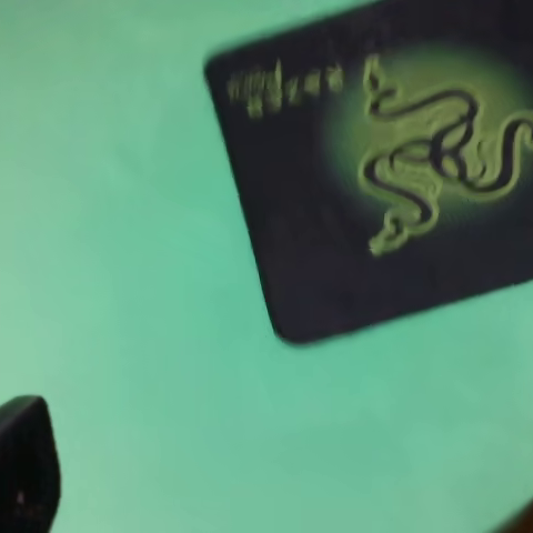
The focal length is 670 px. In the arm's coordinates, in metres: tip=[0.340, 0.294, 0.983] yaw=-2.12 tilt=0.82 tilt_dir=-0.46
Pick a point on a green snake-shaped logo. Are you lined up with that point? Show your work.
Green snake-shaped logo: pixel (405, 177)
Going straight down, the gripper lands at: (360, 522)
Gap right in the image ≈ 0.039 m
Gap up in the image ≈ 0.209 m
Image right, in the arm's axes = (cos(yaw), sin(yaw)) = (cos(-2.12), sin(-2.12)) = (-0.522, -0.853)
Image up, in the arm's axes = (-sin(yaw), cos(yaw)) = (0.853, -0.522)
Move = gap right × image right + gap up × image up = 0.039 × (-0.522, -0.853) + 0.209 × (0.853, -0.522) = (0.158, -0.142) m
Goal = tip + move = (0.340, 0.294) + (0.158, -0.142) = (0.498, 0.152) m
Distance to move = √(0.158² + (-0.142)²) = 0.212 m
Lined up (within 0.02 m)? 0.212 ≥ 0.02, so no
